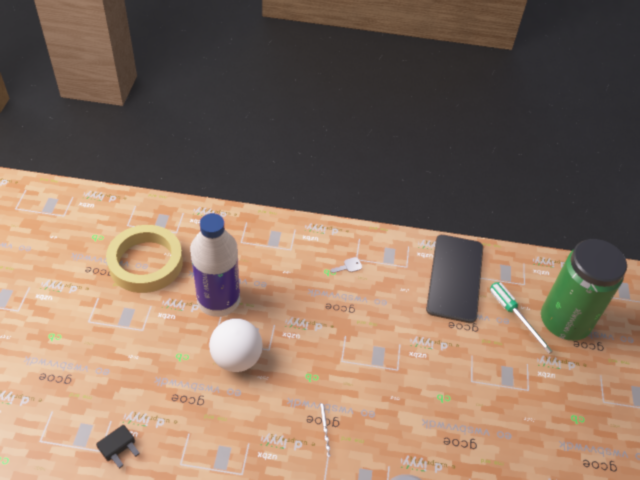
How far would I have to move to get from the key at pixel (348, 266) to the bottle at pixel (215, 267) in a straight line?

roughly 22.6 cm

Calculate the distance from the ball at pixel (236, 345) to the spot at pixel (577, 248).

roughly 44.3 cm

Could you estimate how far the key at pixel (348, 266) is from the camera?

roughly 107.6 cm

